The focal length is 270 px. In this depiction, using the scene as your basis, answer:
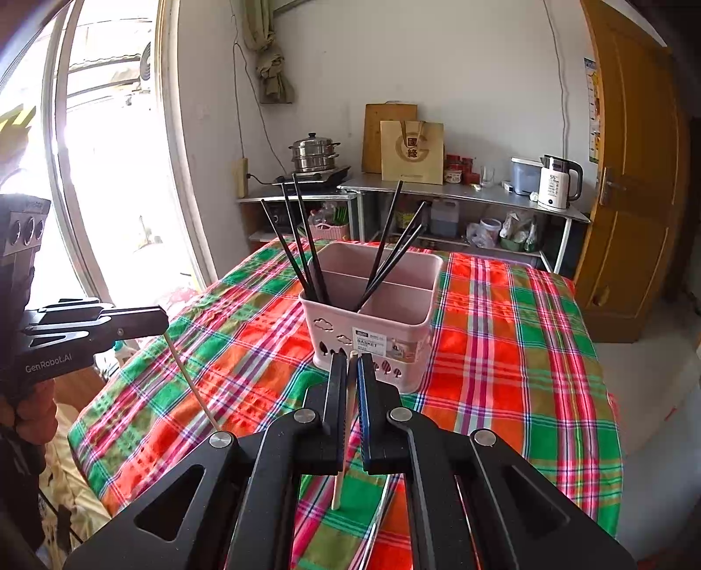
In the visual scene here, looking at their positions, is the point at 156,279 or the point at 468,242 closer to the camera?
the point at 468,242

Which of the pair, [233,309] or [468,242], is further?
[468,242]

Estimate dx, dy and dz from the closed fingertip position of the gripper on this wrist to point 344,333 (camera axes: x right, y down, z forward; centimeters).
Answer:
(-0.6, 0.7, 17.0)

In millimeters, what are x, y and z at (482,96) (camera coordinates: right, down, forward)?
(733, -1087, 1045)

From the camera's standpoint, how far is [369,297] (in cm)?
30.4

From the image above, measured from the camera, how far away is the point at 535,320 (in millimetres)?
386

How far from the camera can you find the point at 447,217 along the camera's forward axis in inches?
54.57

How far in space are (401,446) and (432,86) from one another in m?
1.667

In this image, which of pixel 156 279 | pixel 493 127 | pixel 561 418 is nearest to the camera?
pixel 561 418

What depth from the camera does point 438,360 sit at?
34.2 cm

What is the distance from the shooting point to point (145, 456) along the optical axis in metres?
0.221

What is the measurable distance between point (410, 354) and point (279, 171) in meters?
1.756

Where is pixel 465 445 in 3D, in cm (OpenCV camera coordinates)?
(3.5, 4.5, 6.6)

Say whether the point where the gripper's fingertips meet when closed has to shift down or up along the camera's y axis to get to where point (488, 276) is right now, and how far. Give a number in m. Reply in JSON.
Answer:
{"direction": "up", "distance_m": 0.074}

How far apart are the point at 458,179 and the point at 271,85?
1299 millimetres

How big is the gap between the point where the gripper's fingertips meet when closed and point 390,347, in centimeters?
15.6

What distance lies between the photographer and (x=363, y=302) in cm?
29.6

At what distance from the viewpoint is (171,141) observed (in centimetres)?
98.1

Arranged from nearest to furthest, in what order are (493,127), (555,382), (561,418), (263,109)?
(561,418)
(555,382)
(493,127)
(263,109)

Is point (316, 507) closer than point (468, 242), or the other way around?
point (316, 507)

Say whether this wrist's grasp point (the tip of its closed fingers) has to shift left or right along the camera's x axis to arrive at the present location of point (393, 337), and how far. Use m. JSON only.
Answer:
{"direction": "right", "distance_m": 0.044}

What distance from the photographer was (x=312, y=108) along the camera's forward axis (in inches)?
55.96

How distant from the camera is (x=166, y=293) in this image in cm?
185.9

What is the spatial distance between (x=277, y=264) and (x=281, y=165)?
1378mm

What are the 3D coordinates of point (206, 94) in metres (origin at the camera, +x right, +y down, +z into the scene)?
(-0.746, -1.046, 0.977)

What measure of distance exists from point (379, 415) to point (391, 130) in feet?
4.399

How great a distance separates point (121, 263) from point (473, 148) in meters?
3.914
